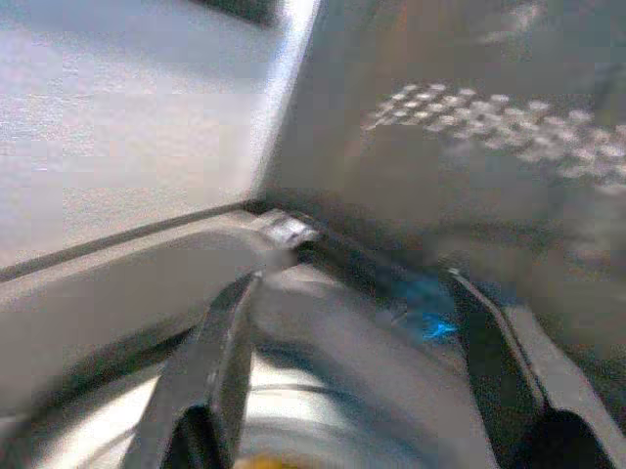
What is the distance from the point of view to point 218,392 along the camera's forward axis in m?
0.068

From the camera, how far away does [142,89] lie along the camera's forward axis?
1.255 feet

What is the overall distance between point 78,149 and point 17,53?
0.092 m

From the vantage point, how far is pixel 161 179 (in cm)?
45.9

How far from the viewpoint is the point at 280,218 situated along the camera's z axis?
1.066 feet

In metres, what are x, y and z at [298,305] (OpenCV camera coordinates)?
(-0.010, 0.055, 0.287)

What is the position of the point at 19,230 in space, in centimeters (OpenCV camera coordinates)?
(-26.5, 0.0, 35.5)

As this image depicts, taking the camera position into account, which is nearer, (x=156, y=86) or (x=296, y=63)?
(x=296, y=63)

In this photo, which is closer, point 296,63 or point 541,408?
point 541,408

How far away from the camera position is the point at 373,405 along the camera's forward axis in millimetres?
274

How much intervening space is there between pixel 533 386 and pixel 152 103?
0.418 metres

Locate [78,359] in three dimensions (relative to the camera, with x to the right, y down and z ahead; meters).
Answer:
(-0.146, 0.081, 0.246)

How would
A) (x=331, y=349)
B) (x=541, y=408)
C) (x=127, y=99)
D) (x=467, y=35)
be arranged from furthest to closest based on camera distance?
1. (x=127, y=99)
2. (x=331, y=349)
3. (x=467, y=35)
4. (x=541, y=408)

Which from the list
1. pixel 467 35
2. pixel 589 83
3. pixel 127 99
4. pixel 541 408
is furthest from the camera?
pixel 127 99

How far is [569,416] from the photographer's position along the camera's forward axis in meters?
0.064

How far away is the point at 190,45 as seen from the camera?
39.9 cm

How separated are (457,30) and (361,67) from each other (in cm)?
6.7

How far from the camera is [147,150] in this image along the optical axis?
1.393 ft

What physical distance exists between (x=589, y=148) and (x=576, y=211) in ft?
0.119

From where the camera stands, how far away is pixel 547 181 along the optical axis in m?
0.235

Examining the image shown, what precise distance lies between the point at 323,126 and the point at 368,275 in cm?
11.8

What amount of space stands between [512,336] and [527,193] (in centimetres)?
19.4

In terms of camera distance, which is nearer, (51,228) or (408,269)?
(408,269)
